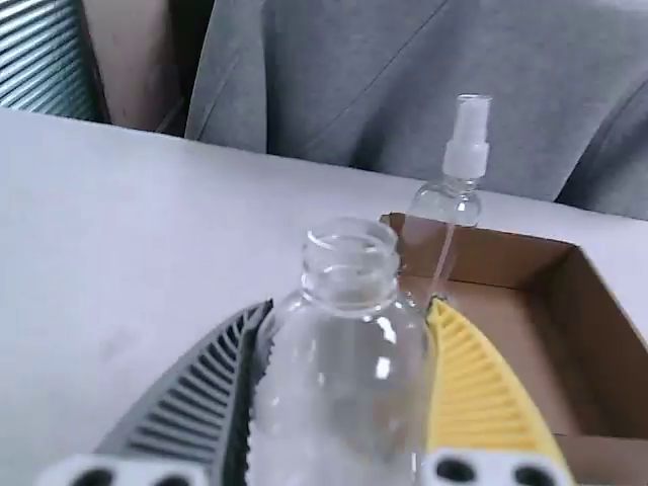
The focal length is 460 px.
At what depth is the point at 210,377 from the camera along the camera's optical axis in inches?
3.73

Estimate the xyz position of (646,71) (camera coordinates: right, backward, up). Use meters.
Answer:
(0.332, -0.471, 0.179)

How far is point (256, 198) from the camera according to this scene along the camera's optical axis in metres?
0.495

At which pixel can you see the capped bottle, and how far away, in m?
[453,187], 0.283 m

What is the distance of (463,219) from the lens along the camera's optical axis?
288 mm

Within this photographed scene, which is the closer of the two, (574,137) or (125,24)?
(574,137)

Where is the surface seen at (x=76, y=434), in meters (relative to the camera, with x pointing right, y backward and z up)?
(-0.142, -0.260, -0.108)

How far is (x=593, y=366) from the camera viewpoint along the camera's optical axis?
340 millimetres

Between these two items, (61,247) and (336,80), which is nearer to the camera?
(61,247)

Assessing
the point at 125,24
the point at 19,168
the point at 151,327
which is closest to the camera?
the point at 151,327

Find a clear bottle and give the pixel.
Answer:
(344, 385)

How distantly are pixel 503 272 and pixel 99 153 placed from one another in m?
0.449

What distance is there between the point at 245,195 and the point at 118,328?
21.4 centimetres

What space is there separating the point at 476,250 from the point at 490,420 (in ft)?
1.075

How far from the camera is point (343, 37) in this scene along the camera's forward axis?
47.3 cm

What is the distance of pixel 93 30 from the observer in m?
1.167

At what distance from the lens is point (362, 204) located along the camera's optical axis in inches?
20.50

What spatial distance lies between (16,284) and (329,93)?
353 mm

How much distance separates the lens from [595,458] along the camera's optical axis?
0.246 meters
